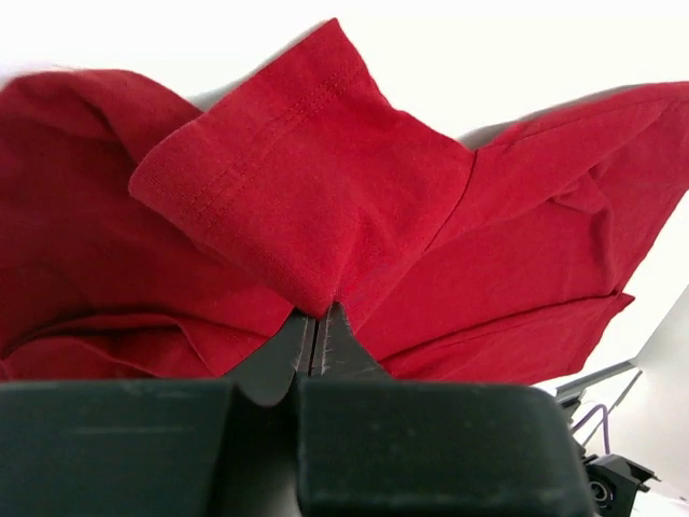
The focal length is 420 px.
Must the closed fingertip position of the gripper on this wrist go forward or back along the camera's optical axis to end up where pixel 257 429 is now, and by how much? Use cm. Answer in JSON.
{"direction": "back", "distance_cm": 10.3}

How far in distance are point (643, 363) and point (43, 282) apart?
90.3 cm

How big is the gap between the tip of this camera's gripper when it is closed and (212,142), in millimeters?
71

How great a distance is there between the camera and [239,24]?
15.7 cm

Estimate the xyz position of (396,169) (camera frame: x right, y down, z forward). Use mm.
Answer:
(30, -46, 209)

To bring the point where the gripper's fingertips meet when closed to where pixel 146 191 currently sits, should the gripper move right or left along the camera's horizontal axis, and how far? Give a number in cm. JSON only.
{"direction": "left", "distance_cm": 5.7}

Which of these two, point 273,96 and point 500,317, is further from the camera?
point 500,317

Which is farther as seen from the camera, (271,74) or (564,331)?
(564,331)

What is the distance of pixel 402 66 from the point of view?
0.201m

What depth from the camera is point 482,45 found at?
0.717ft

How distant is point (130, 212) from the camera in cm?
17.0

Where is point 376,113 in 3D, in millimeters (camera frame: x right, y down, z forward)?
(19, -70, 198)

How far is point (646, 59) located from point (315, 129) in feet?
0.875

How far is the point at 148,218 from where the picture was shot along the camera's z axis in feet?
0.575

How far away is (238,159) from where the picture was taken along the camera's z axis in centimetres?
15.5

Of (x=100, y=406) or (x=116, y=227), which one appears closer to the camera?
(x=100, y=406)

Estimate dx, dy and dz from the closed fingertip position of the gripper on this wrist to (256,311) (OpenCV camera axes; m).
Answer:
(-0.039, 0.010, 0.084)

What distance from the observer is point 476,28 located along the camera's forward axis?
0.211 meters

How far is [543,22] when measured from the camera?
0.230m

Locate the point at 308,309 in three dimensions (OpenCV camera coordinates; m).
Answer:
(-0.009, 0.015, 0.134)

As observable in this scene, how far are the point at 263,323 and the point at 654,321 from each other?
0.691 m

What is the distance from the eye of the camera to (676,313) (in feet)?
2.240

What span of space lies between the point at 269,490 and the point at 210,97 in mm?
148

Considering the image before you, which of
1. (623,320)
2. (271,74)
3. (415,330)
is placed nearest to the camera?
(271,74)

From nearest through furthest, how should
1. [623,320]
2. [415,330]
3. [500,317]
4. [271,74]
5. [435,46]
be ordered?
[271,74] → [435,46] → [415,330] → [500,317] → [623,320]

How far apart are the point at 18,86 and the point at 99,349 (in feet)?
0.332

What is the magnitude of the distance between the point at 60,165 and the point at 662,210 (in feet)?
1.729
